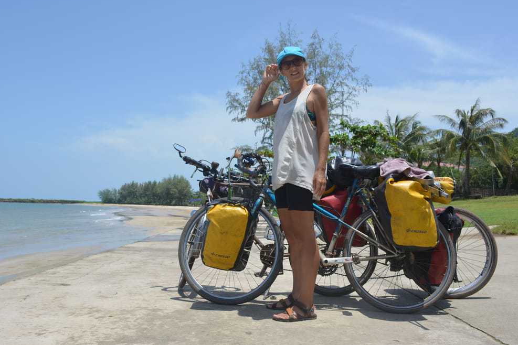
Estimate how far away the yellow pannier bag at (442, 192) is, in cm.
367.0
